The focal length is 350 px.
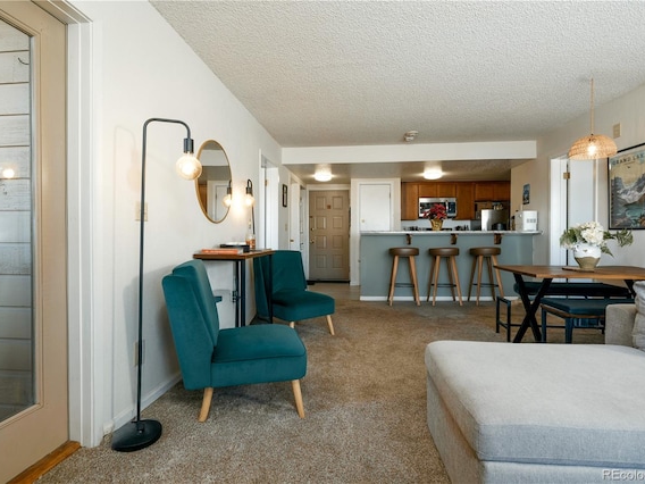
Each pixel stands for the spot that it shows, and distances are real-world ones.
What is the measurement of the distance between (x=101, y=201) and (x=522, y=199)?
5.85m

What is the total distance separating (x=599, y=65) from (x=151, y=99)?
11.1 feet

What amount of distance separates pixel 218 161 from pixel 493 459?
8.91 ft

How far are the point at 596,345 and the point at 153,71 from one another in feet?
9.01

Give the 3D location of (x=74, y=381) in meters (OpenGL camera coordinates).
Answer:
(-1.13, -0.63, -1.57)

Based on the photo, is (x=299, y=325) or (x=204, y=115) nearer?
(x=204, y=115)

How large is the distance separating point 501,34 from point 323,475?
282cm

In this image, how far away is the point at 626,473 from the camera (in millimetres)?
1021

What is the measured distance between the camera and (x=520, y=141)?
525 centimetres

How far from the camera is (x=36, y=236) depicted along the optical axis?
1.43m

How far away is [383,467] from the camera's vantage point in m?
1.47

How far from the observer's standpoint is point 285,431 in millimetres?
1745

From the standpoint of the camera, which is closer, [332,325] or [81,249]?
[81,249]

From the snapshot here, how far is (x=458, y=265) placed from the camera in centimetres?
534

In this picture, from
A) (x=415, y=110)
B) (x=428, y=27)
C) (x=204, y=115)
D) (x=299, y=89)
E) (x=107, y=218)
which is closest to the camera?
(x=107, y=218)

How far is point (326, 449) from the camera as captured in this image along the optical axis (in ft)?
5.23

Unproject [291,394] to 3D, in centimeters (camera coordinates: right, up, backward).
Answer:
(-19, -93, -215)

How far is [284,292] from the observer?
3576 millimetres

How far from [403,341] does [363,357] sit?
23.9 inches

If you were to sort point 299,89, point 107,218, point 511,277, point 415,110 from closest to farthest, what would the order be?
point 107,218
point 299,89
point 415,110
point 511,277

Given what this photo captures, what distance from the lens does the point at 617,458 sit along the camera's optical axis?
101cm

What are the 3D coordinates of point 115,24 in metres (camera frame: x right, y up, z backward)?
(-1.02, 1.07, -1.72)

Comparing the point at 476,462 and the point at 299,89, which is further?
the point at 299,89
